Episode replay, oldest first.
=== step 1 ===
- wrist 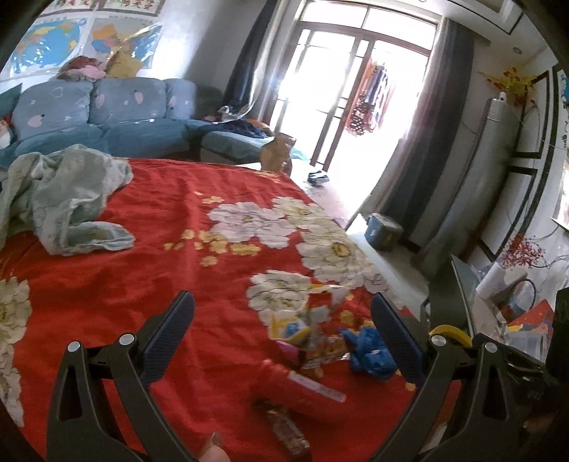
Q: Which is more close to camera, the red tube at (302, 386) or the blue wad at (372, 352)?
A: The red tube.
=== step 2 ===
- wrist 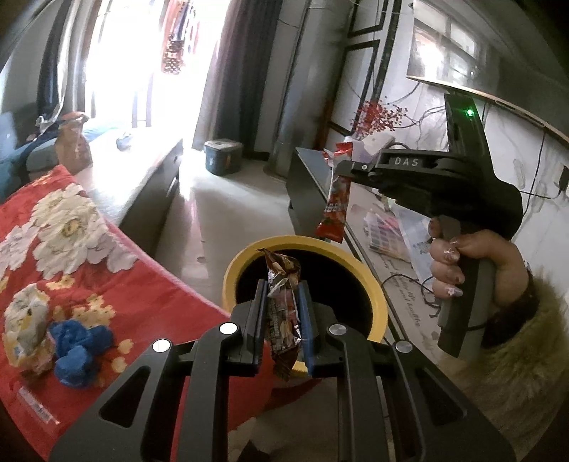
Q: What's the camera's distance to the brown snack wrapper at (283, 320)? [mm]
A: 99mm.
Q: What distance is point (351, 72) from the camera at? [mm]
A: 1268mm.
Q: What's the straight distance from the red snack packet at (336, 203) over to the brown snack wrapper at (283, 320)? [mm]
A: 150mm.
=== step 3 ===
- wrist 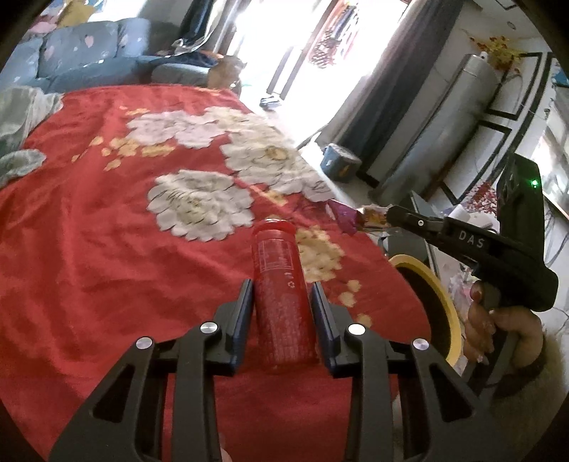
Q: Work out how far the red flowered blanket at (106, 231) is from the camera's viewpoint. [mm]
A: 139mm.
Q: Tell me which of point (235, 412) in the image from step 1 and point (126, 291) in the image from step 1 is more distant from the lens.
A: Point (126, 291) in the image from step 1.
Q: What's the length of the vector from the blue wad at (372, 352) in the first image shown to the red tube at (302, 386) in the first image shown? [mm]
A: 104mm.
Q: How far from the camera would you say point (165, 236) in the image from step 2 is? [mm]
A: 1048mm.
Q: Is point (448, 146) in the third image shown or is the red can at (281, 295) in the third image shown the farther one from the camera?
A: Point (448, 146) in the third image shown.
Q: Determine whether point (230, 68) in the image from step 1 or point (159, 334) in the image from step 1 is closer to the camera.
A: Point (159, 334) in the image from step 1.
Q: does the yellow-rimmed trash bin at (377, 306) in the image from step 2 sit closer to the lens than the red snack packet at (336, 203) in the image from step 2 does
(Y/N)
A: N.
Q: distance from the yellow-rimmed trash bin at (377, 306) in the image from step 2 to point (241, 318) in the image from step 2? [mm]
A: 311mm.
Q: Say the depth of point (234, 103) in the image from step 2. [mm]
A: 1590mm.
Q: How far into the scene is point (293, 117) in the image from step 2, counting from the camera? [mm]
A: 1538mm.
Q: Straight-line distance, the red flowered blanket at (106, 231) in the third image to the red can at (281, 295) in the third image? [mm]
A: 155mm.
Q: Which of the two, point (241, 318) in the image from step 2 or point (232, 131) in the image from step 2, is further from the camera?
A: Point (232, 131) in the image from step 2.
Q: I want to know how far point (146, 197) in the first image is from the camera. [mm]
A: 356mm.
